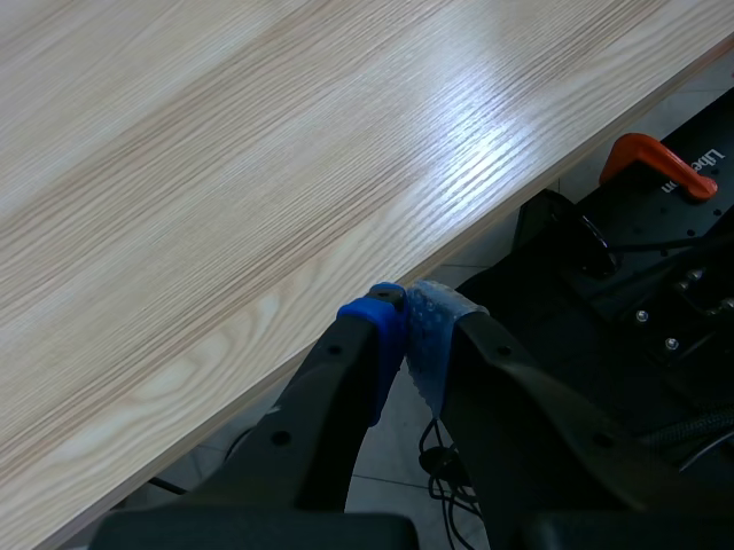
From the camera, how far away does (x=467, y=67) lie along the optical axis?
241mm

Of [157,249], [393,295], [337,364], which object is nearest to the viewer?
[337,364]

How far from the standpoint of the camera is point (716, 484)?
12.69 inches

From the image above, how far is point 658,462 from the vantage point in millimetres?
61

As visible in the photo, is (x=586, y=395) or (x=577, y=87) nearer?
(x=577, y=87)

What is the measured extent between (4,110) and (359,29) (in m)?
0.280

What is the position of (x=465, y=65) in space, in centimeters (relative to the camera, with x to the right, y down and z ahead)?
(5.1, -11.8, 24.2)

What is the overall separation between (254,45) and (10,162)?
0.626 feet

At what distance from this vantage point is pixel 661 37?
0.218 metres

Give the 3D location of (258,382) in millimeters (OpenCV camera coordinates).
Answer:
(-51, 45, 205)

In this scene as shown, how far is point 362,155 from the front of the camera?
237mm

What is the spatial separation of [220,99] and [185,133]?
3.1 centimetres

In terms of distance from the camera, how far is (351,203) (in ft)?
0.747

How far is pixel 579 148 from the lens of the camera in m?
0.209

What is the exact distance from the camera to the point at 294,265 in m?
0.223

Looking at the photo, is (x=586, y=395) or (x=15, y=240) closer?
(x=15, y=240)

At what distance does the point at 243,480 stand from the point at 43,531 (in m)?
0.217

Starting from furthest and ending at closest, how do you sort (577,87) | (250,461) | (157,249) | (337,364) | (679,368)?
(679,368), (157,249), (577,87), (337,364), (250,461)

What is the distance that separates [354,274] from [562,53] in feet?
0.513

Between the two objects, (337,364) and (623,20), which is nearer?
(337,364)

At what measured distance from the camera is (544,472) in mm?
70

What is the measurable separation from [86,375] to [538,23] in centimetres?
30.2

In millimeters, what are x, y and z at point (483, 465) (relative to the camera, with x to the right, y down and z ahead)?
(22, 36, 88)
